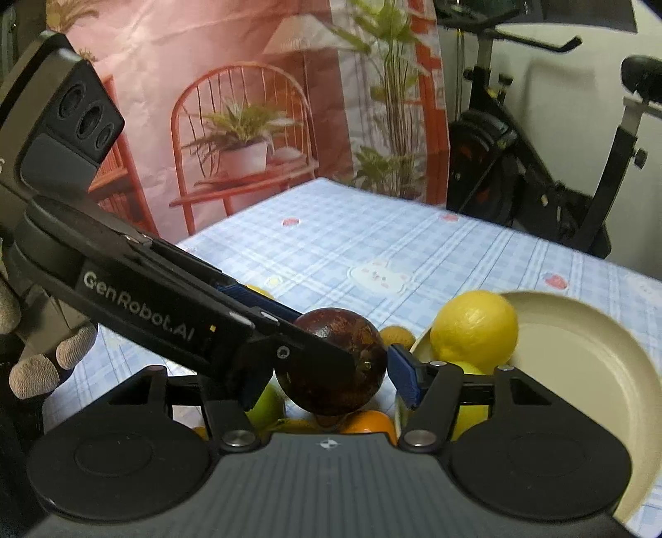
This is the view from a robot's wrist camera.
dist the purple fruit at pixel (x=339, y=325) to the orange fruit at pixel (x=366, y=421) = 4.8 cm
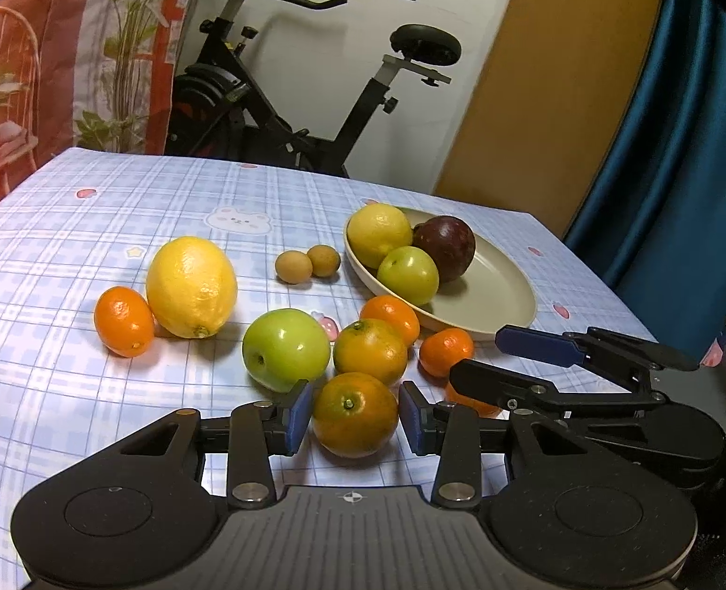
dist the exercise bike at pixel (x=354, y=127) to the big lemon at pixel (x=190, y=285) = 90.4 cm
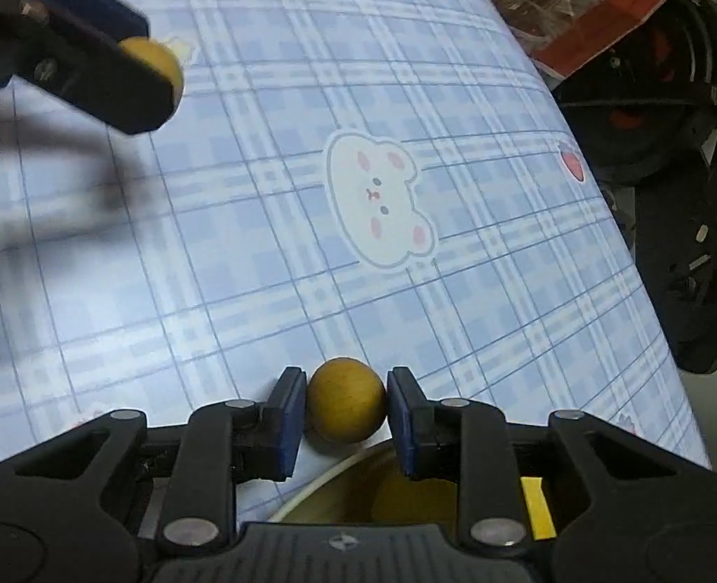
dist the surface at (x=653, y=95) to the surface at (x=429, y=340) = 92.4 cm
